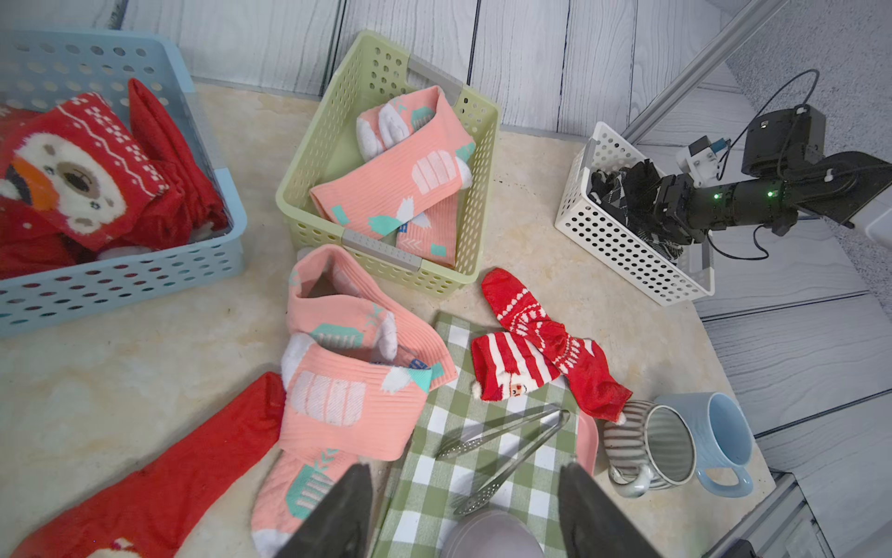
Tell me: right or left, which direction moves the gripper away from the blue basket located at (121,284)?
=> right
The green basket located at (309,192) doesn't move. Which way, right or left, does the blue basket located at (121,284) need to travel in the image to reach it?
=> right
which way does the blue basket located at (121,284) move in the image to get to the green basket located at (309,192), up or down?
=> up
